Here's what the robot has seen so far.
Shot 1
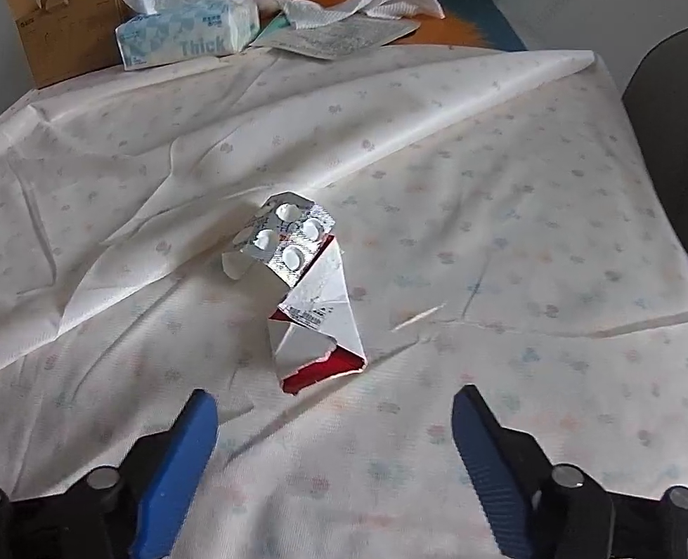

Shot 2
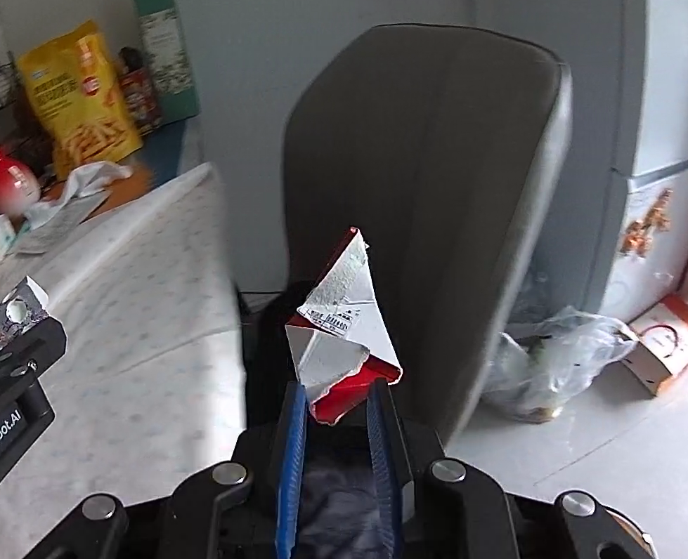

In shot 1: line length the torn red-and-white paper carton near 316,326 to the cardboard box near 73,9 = 50 centimeters.
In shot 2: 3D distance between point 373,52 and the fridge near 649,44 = 50 centimeters.
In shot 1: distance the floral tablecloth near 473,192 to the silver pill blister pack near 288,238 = 11 centimeters.
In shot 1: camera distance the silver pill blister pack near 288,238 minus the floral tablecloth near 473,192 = -5 centimeters.
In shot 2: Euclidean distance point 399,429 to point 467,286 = 29 centimeters.
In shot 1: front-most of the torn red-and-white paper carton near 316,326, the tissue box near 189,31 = The torn red-and-white paper carton.
